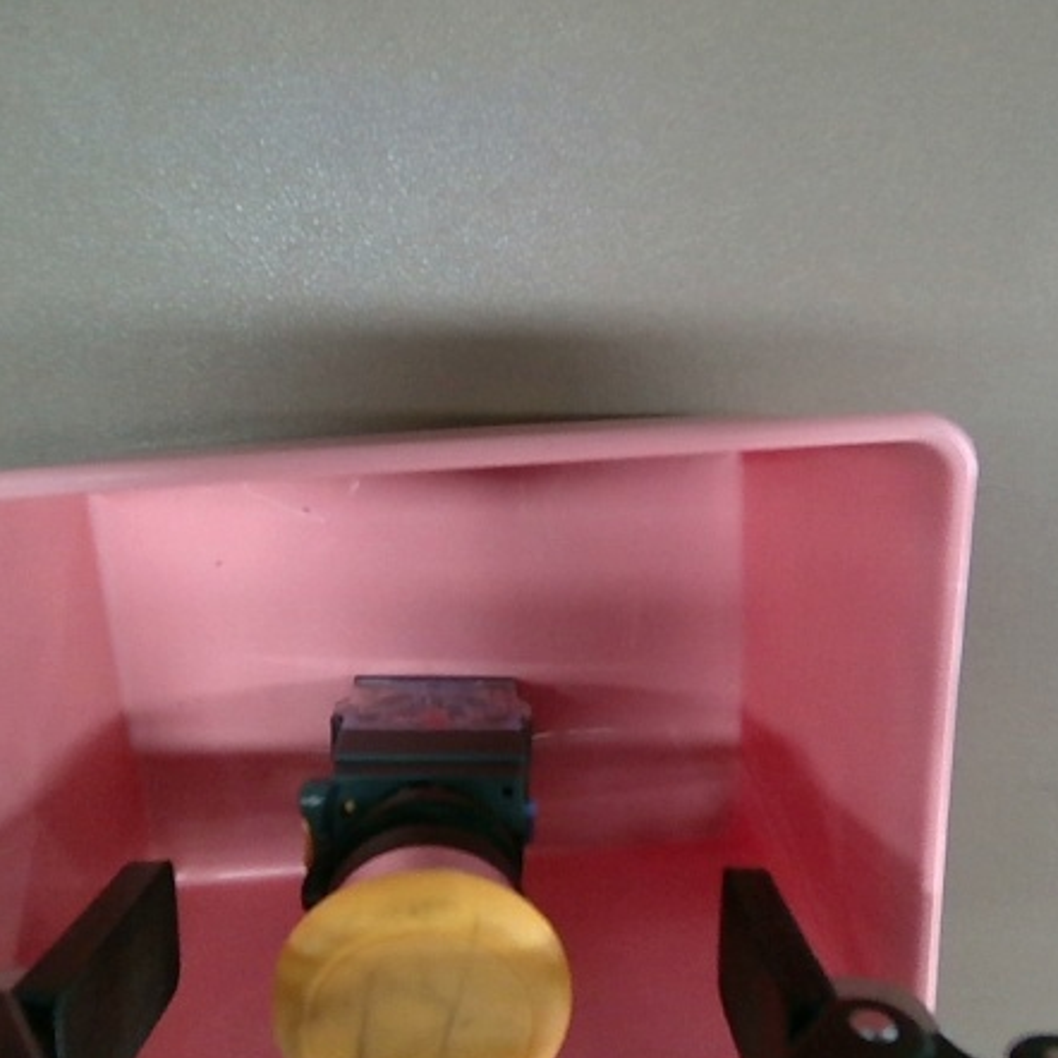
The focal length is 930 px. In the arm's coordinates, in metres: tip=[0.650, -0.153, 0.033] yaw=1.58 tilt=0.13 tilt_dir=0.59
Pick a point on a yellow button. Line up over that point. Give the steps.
Yellow button: pixel (420, 1006)
Spot straight below the gripper: (457, 891)
Gap right in the image ≈ -0.005 m
Gap up in the image ≈ 0.013 m (measured parallel to the ground, though from here the point appears below the landing spot)
Image right, in the arm's axes = (cos(yaw), sin(yaw)) = (cos(1.58), sin(1.58)) = (-0.009, 1.000)
Image up, in the arm's axes = (-sin(yaw), cos(yaw)) = (-1.000, -0.009)
Move = gap right · image right + gap up · image up = -0.005 · (-0.009, 1.000) + 0.013 · (-1.000, -0.009) = (-0.013, -0.005) m
Goal = tip + move = (0.650, -0.153) + (-0.013, -0.005) = (0.637, -0.158) m
Length of the move = √((-0.013)² + (-0.005)²) = 0.014 m
Lined up to begin with (within 0.02 m)? 0.014 < 0.02, so yes
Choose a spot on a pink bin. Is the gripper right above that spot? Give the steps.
Pink bin: pixel (848, 671)
Spot straight below the gripper: (457, 891)
Gap right in the image ≈ 0.065 m
Gap up in the image ≈ 0.041 m
Image right, in the arm's axes = (cos(yaw), sin(yaw)) = (cos(1.58), sin(1.58)) = (-0.009, 1.000)
Image up, in the arm's axes = (-sin(yaw), cos(yaw)) = (-1.000, -0.009)
Move = gap right · image right + gap up · image up = 0.065 · (-0.009, 1.000) + 0.041 · (-1.000, -0.009) = (-0.042, 0.065) m
Goal = tip + move = (0.650, -0.153) + (-0.042, 0.065) = (0.608, -0.088) m
Length of the move = √((-0.042)² + 0.065²) = 0.077 m
Lined up (within 0.02 m)? 0.077 ≥ 0.02, so no
